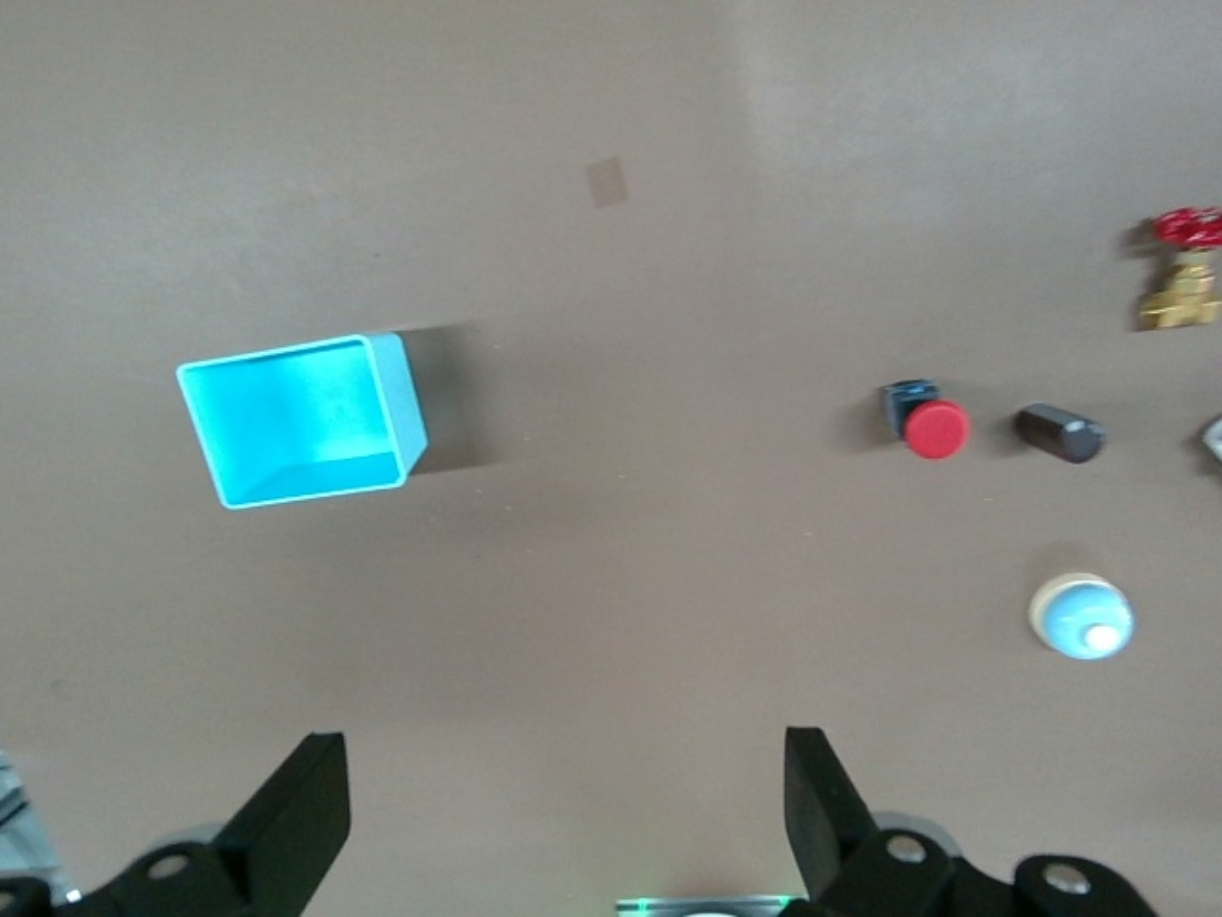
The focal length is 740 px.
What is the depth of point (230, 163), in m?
0.53
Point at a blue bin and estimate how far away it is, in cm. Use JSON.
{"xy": [302, 421], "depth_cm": 58.9}
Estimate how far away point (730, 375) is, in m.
0.54
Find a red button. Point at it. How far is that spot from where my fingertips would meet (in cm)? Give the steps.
Where the fingertips would meet: at (570, 746), depth: about 16.4 cm
Red button: at (940, 425), depth: about 46.2 cm
Ahead = object depth - fingertip depth = 46.2 - 16.4 = 29.8 cm
Right of the fingertips: about 21.3 cm
Down from the fingertips: about -8.8 cm
Distance = sqrt(ahead^2 + right^2 + down^2) = sqrt(29.8^2 + 21.3^2 + (-8.8)^2) = 37.7 cm
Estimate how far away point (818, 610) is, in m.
0.59
